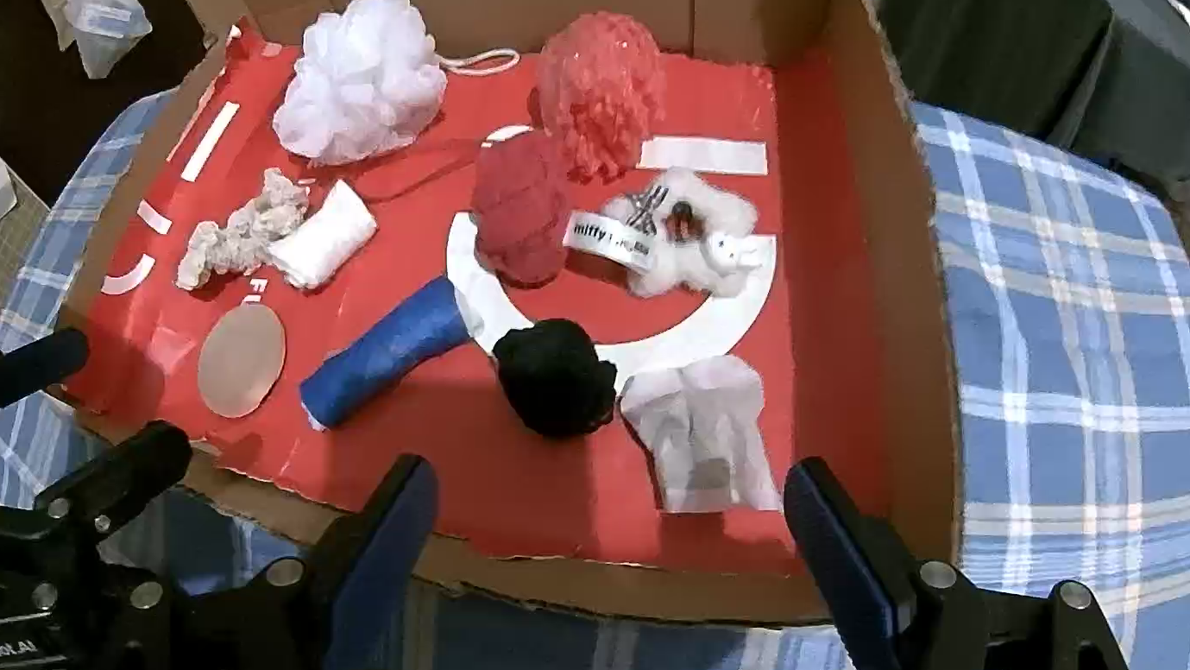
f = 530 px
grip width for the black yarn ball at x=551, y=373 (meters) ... 0.035
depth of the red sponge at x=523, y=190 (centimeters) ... 19.2
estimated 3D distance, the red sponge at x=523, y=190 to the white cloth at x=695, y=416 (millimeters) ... 102
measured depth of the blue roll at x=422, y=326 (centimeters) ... 18.4
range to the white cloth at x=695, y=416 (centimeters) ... 16.3
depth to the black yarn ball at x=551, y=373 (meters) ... 0.162
